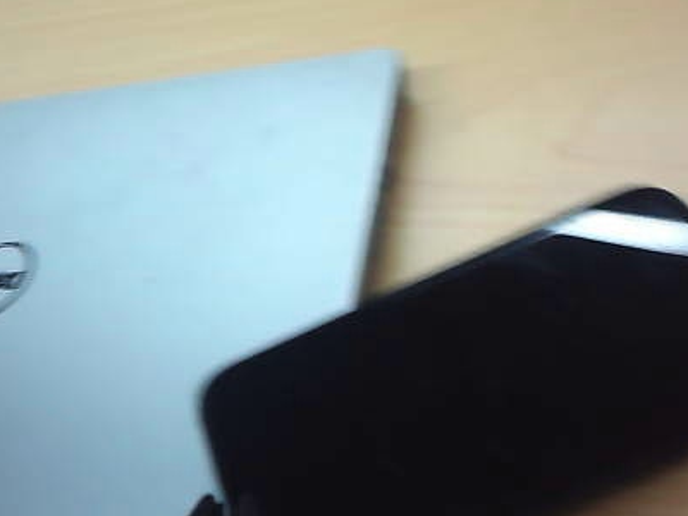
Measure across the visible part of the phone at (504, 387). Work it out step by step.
Actual span ≈ 7.6 cm
Opposite edges: (448, 268), (562, 508)
Span in pixels = √((562 − 448)² + (508 − 268)²) = 266 px
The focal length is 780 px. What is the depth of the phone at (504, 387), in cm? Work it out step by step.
Distance from the camera = focal length × actual span ÷ span in pixels = 780 × 7.6 ÷ 266 = 22.3 cm
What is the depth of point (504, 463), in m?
0.21
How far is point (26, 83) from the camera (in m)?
0.46
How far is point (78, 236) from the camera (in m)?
0.33
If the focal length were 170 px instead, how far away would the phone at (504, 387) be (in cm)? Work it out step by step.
Distance from the camera = focal length × actual span ÷ span in pixels = 170 × 7.6 ÷ 266 = 4.9 cm
